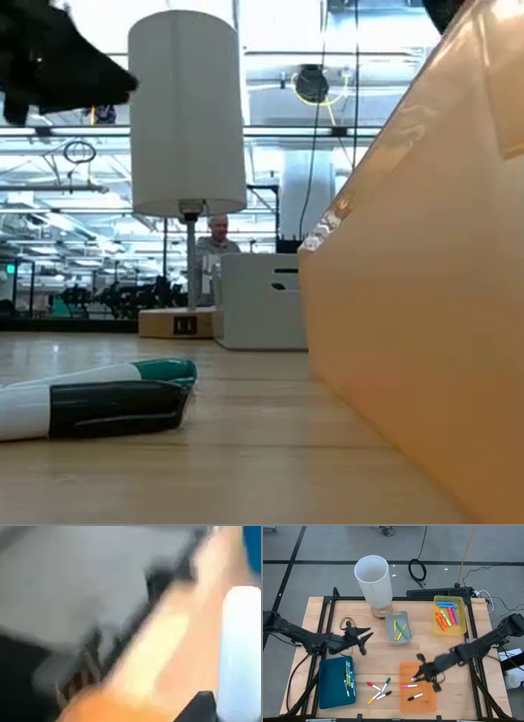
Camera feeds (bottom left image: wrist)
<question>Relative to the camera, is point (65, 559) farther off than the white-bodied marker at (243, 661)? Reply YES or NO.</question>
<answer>YES.</answer>
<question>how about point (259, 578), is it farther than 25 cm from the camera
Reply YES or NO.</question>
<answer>YES.</answer>
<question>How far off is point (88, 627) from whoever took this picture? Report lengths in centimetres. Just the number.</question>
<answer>166.5</answer>
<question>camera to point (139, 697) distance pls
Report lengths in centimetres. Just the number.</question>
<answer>35.5</answer>
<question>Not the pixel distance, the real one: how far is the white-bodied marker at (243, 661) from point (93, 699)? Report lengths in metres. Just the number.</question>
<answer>0.209</answer>
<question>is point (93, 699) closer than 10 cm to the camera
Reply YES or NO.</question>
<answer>NO.</answer>
